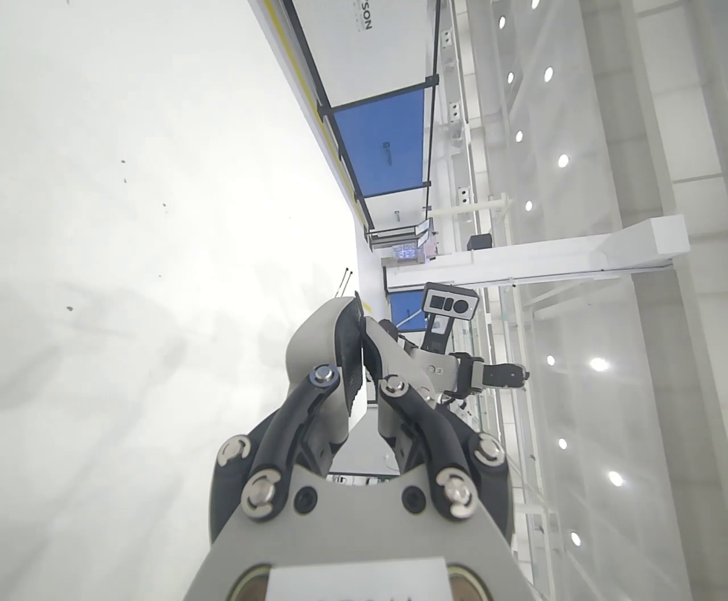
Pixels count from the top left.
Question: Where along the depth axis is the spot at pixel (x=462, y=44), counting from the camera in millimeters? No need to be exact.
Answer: It's about 4072 millimeters away.

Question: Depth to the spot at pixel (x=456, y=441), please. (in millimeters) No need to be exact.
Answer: Looks like 73 millimeters.

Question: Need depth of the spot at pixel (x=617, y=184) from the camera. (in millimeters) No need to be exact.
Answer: I'd estimate 2713 millimeters.

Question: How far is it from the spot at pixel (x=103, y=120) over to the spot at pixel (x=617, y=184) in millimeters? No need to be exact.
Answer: Around 4125 millimeters, point to point.

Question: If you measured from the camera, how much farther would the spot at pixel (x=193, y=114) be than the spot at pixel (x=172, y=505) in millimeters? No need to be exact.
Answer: by 44 millimeters

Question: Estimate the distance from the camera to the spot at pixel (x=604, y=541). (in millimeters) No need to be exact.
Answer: Somewhere near 2893 millimeters.

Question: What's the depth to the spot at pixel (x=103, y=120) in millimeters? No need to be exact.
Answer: That's 140 millimeters.

